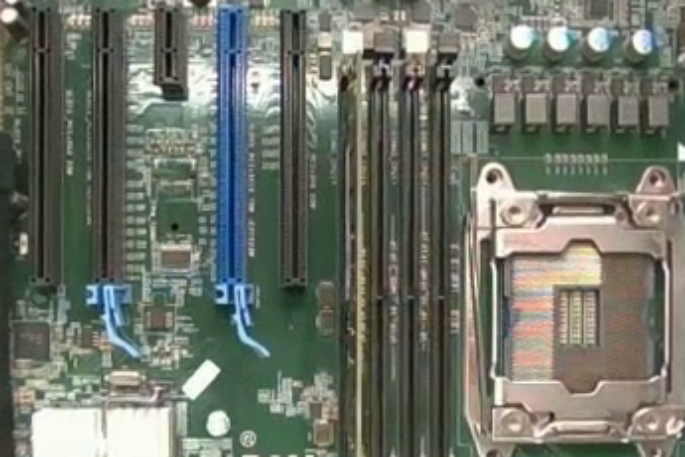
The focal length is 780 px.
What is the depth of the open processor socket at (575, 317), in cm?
26.1
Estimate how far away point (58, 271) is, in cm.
25.8
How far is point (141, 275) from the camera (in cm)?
26.1
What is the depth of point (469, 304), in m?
0.26
